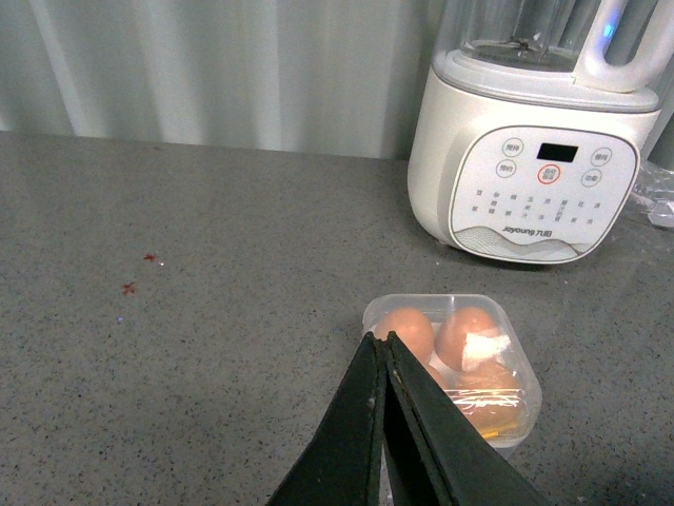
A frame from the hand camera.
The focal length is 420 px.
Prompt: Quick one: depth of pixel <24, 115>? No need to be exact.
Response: 25 in

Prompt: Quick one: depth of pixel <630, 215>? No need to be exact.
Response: 22 in

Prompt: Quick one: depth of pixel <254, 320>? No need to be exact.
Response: 14 in

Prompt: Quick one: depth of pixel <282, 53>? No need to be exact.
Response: 23 in

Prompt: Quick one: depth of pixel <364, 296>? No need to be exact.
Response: 15 in

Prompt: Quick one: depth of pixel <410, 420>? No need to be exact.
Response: 3 in

